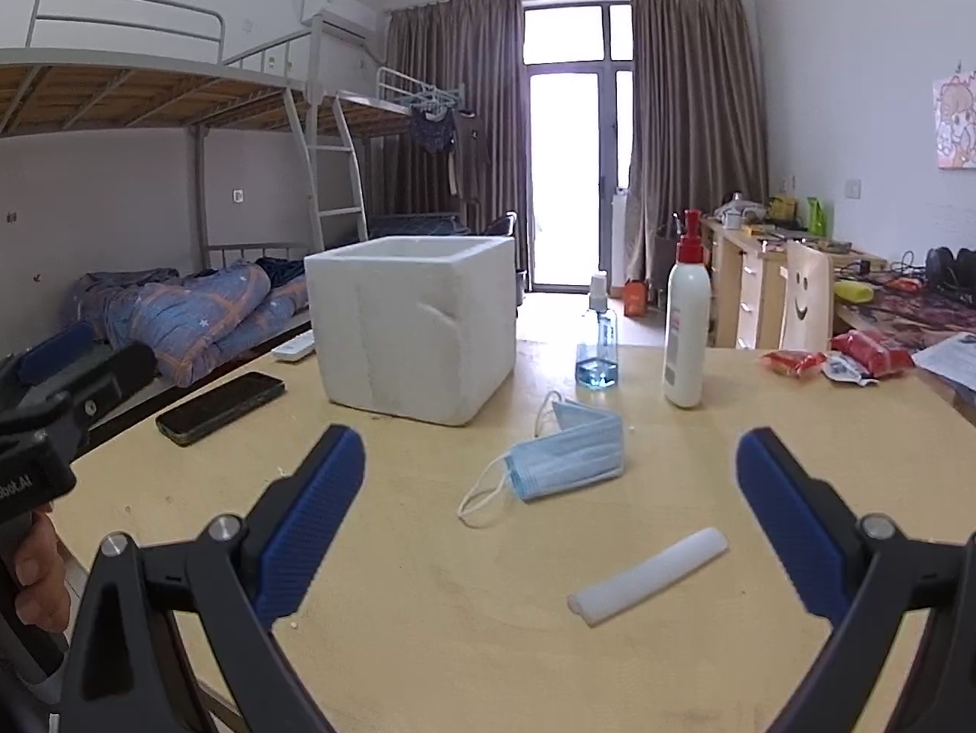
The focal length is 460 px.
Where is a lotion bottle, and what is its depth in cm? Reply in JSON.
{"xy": [687, 320], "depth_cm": 43.1}
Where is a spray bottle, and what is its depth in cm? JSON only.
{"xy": [596, 339], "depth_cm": 50.0}
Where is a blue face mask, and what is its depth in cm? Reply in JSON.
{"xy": [563, 455], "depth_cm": 33.3}
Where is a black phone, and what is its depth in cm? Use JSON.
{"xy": [220, 407], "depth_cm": 39.8}
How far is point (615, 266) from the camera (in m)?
3.926
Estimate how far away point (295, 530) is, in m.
0.070
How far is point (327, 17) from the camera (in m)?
2.755
